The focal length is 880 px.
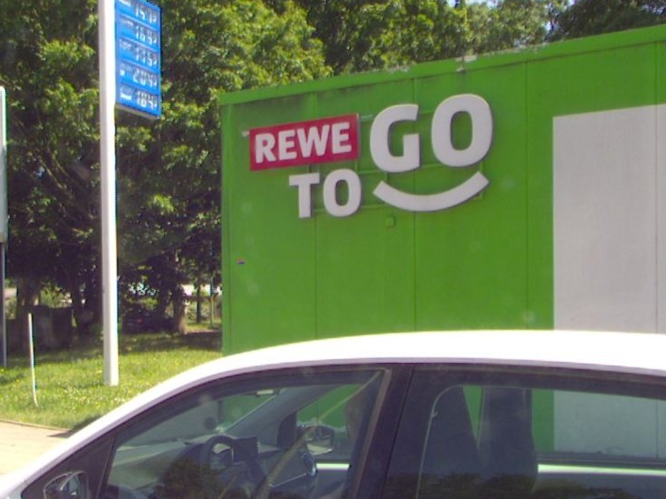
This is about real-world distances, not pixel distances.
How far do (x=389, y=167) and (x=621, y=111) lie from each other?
2.16 meters

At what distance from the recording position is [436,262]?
30.7ft

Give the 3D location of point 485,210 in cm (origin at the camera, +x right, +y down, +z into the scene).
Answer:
(145, -35, 916)

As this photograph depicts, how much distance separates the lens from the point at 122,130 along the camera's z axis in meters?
16.1

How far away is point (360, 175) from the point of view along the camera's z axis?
9.65 m

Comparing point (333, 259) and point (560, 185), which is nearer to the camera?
point (560, 185)

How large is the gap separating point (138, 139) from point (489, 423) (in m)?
14.4

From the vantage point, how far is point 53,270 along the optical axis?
28646 mm

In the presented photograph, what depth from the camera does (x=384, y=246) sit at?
9536 millimetres

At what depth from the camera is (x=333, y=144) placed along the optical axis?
971 cm

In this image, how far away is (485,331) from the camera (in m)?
9.11

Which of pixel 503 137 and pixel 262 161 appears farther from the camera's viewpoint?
pixel 262 161

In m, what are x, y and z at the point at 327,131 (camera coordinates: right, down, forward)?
(-0.08, -1.22, 9.76)

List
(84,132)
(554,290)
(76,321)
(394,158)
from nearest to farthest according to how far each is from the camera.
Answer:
1. (554,290)
2. (394,158)
3. (84,132)
4. (76,321)

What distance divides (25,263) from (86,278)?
9.25 feet

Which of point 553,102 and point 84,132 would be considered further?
point 84,132

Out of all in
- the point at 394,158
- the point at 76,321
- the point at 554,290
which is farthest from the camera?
the point at 76,321

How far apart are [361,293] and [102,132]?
6177 millimetres

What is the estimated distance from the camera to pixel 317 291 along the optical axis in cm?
982

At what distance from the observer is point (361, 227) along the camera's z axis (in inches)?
380

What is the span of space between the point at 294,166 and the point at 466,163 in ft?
6.11

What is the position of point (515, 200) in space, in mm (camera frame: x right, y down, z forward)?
(1718, -444, 9071)

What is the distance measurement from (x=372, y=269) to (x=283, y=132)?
69.9 inches
